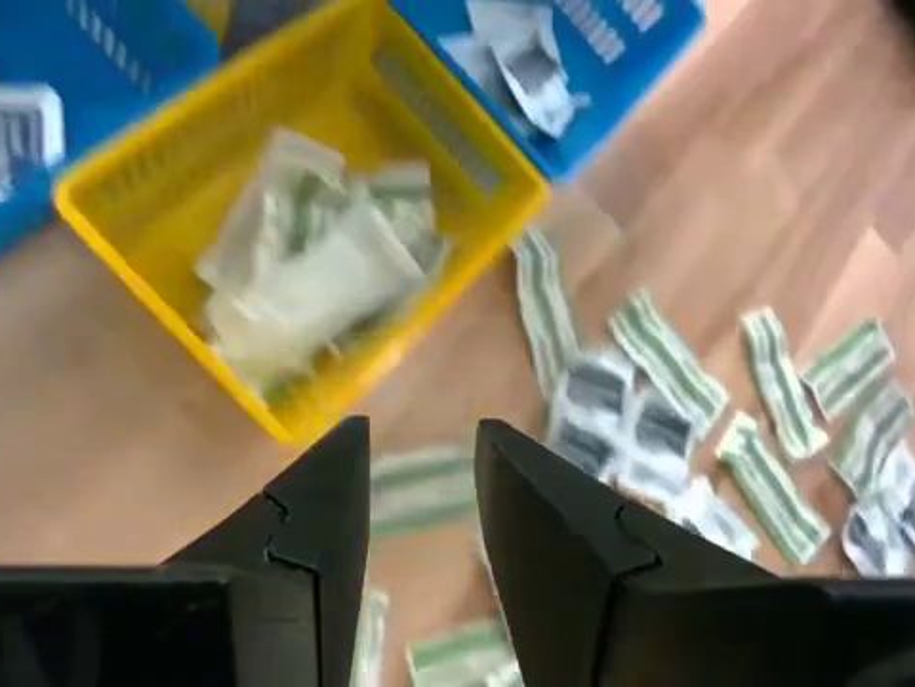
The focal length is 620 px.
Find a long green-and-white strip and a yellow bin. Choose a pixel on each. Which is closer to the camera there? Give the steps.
Long green-and-white strip: pixel (643, 333), depth: about 32.8 cm
Yellow bin: pixel (342, 79), depth: about 27.5 cm
Depths: 27.5 < 32.8
Closer to the camera: yellow bin
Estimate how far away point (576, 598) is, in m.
0.068
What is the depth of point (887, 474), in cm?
37.3
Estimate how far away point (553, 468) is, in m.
0.084
